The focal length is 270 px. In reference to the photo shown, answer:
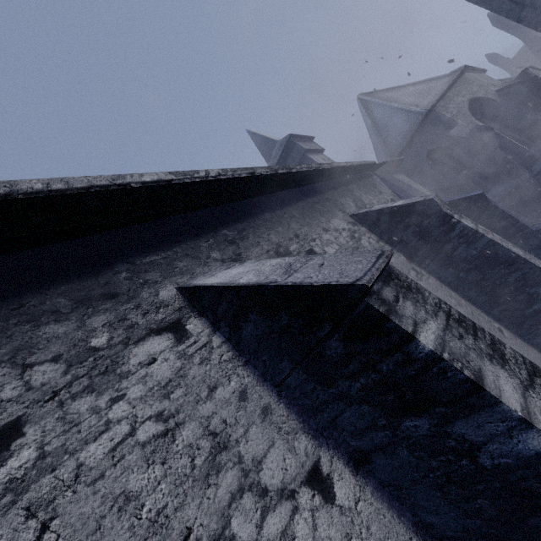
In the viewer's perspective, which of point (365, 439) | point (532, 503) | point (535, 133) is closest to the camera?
point (532, 503)

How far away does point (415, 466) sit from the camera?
176cm

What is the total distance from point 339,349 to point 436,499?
1.17 m

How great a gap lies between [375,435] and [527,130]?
17453mm

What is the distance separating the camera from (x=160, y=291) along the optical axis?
2438 millimetres

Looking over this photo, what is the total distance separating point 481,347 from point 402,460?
904 mm

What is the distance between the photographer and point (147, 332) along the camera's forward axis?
2.11 m

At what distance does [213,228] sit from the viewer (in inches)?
135

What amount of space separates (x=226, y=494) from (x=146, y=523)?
0.44 metres

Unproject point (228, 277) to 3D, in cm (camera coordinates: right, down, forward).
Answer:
(-36, 6, 233)

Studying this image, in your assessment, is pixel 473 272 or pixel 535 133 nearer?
pixel 473 272

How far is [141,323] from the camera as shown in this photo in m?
2.15

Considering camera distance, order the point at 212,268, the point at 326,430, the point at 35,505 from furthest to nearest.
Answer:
the point at 212,268 → the point at 326,430 → the point at 35,505

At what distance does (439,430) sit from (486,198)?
337 inches

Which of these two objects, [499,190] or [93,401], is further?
[499,190]

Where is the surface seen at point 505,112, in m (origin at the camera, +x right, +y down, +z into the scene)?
(11.12, -7.47, 12.82)

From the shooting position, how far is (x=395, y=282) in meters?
1.82

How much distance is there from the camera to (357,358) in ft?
5.58

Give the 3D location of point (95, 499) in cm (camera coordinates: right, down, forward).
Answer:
(-89, 116, 138)

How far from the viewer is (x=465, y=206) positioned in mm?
8031

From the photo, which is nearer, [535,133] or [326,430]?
[326,430]

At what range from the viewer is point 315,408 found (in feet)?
6.82

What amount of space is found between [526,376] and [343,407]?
1088mm
